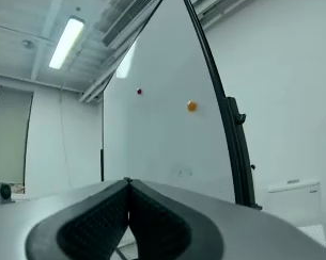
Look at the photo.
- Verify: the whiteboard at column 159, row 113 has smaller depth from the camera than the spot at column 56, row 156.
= Yep
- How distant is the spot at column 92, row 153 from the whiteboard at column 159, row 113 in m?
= 3.08
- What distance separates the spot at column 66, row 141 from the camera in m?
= 2.89
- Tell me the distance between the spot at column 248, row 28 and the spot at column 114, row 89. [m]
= 1.46
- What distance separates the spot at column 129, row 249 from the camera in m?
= 1.84
